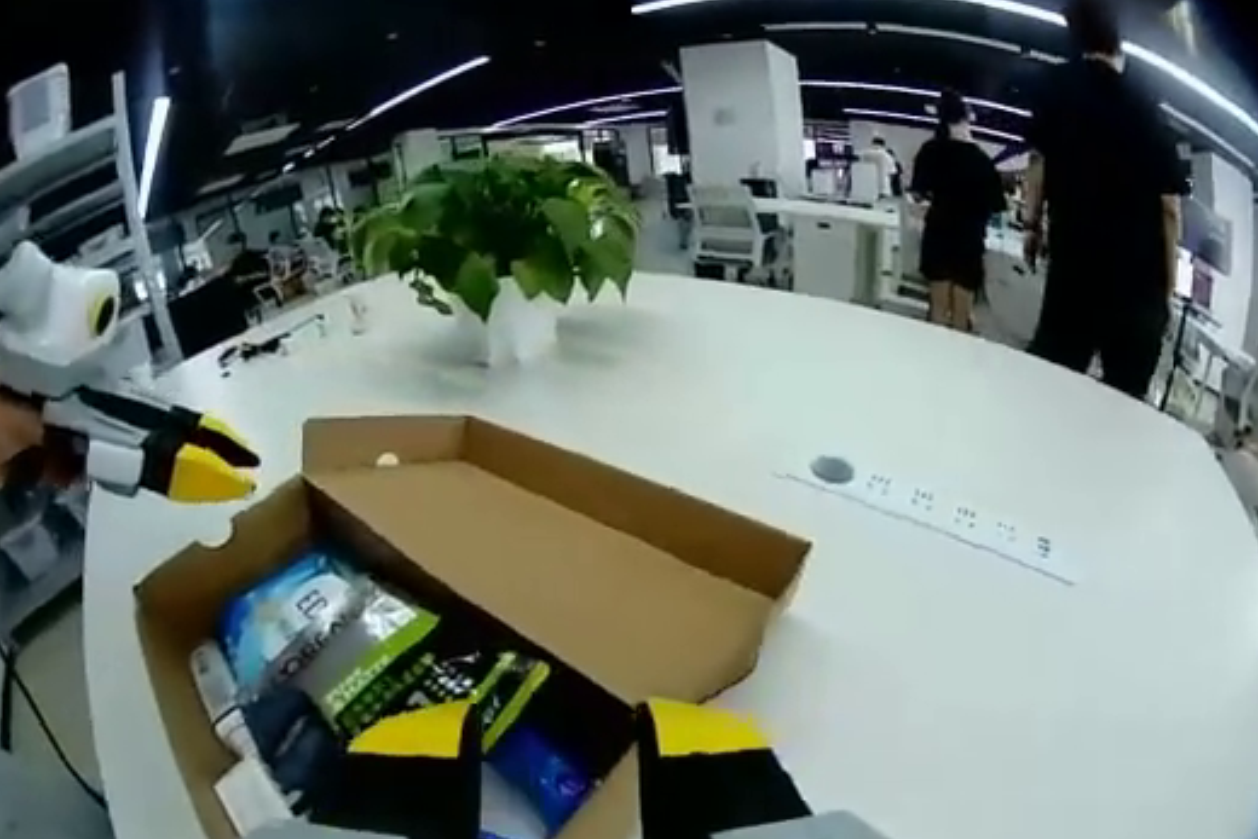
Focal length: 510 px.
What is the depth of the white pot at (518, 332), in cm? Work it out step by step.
Real span ≈ 15.1 cm
Edge pixels: (457, 336), (559, 308)
Span in pixels = √((559 - 457)² + (336 - 308)²) = 106 px
Depth = focal length × real span / span in pixels = 510 × 15.1 / 106 = 72.7 cm
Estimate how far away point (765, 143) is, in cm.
401.7
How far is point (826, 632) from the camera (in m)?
0.27
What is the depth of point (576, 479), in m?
0.36
